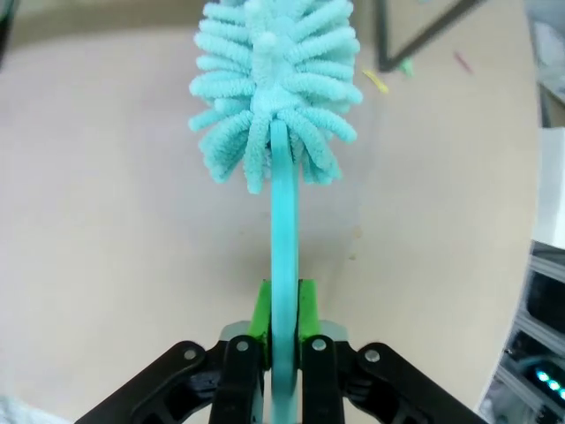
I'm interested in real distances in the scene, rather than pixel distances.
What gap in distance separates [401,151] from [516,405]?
6.236ft

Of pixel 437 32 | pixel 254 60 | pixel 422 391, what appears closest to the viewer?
pixel 422 391

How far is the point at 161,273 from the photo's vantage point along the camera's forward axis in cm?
26.1

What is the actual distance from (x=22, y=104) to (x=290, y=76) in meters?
0.288

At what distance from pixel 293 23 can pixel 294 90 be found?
31 mm

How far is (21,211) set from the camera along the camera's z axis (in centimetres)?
24.1

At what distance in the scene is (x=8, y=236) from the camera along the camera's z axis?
0.243 meters

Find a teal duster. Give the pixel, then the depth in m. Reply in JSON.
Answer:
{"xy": [274, 79], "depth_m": 0.114}

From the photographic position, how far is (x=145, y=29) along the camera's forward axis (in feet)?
0.744

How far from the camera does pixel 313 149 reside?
11.6cm

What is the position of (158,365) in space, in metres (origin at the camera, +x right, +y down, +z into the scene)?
(-0.041, 0.049, 0.094)

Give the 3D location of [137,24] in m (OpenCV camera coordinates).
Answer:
(-0.128, -0.171, 0.225)

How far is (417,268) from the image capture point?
0.277 metres

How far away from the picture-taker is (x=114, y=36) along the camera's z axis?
0.225 m

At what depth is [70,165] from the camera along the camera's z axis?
24.0 centimetres

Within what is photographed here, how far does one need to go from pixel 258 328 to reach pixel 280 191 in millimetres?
52

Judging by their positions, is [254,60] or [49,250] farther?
[49,250]

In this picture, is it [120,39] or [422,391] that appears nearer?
[422,391]
